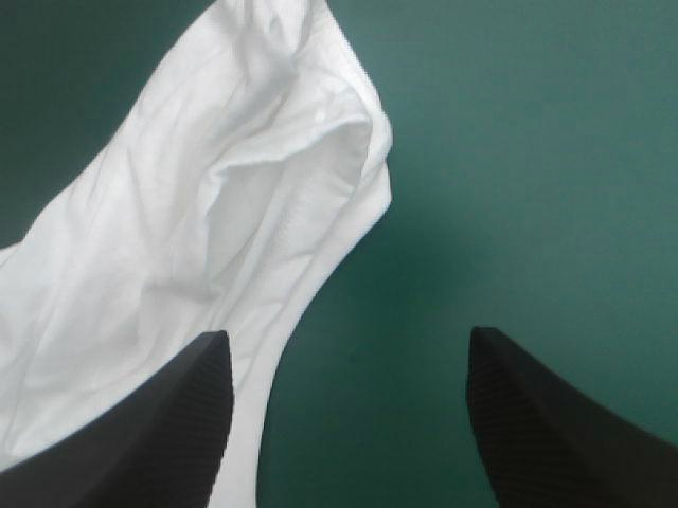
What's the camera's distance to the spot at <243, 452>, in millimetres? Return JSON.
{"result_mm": 217}
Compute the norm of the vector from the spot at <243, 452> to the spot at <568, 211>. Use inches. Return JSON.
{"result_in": 6.4}
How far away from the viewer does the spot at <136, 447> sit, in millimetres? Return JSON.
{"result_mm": 74}
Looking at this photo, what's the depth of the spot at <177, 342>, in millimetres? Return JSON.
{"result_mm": 205}
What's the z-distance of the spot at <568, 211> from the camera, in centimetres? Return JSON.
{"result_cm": 20.7}
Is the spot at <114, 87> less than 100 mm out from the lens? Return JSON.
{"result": false}
